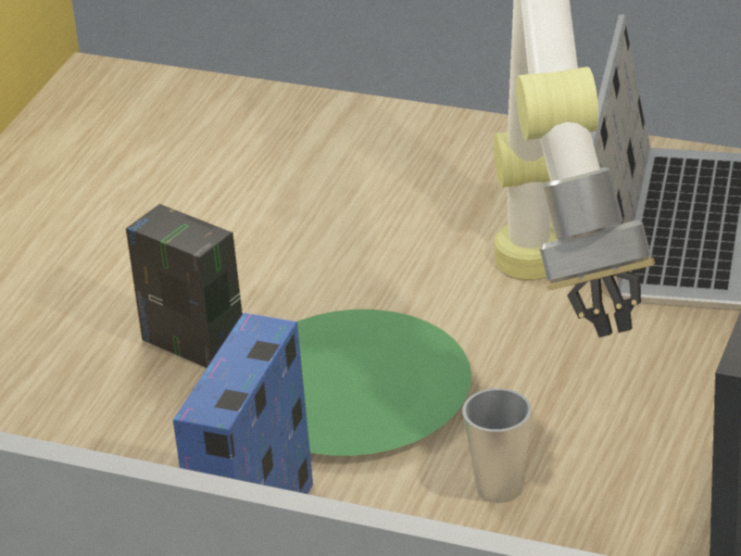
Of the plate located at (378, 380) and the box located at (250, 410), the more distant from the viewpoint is the plate.
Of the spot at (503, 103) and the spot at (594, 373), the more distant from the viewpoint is the spot at (503, 103).
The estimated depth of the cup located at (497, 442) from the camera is 2.35m.
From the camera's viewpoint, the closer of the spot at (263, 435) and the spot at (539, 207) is the spot at (263, 435).
